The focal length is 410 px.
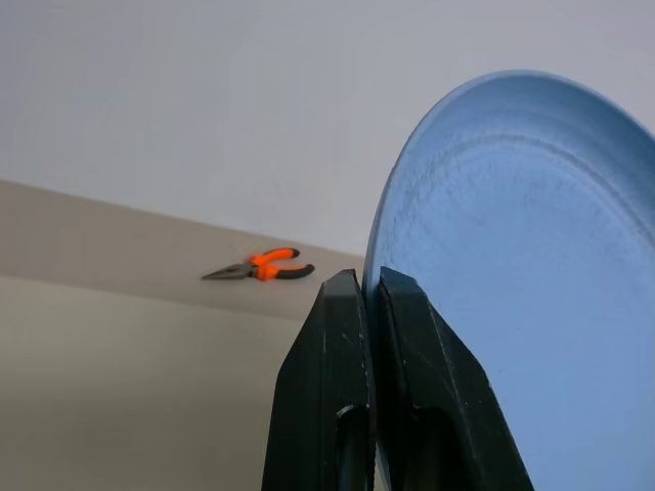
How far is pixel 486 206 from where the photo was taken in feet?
0.474

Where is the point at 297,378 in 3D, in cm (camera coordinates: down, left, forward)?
(2.1, 0.5, 6.4)

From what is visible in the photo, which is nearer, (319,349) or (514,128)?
(319,349)

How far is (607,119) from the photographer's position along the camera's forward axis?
174 mm

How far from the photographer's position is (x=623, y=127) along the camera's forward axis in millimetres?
177

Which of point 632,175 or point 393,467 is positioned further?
point 632,175

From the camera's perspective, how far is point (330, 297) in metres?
0.078

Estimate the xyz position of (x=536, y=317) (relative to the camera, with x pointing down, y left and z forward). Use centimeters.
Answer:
(2.5, -7.3, 14.1)

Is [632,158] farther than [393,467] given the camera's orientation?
Yes

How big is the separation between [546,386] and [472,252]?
5.1 centimetres

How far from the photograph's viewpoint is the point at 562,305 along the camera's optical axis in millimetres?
149

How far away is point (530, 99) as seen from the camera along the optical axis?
0.159 m

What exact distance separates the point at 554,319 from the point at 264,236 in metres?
0.514

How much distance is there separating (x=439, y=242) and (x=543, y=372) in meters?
0.058

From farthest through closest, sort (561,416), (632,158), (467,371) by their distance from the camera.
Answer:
(632,158) → (561,416) → (467,371)

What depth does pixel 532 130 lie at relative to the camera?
0.163 meters

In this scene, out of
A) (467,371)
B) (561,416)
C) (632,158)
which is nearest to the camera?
(467,371)

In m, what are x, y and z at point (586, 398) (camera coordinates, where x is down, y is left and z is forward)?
(0.054, -0.091, 0.140)

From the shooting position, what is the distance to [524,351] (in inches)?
5.25

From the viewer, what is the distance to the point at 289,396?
0.062 metres

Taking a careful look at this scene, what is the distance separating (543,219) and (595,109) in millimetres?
57

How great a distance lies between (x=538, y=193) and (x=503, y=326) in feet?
0.203

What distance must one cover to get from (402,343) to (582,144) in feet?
0.515
